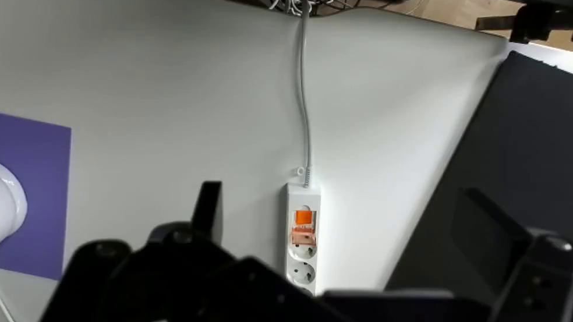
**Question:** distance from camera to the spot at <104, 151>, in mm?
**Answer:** The spot at <104, 151> sits about 603 mm away.

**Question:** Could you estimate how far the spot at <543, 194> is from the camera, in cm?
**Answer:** The depth is 62.0 cm.

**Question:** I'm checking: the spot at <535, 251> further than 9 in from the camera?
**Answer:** no

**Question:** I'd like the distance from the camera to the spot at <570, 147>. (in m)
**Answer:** Close to 0.597 m.

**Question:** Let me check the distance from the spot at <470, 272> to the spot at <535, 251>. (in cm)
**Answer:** About 61.1 cm, straight-line.

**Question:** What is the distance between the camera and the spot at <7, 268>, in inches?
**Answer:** Around 26.1 in.

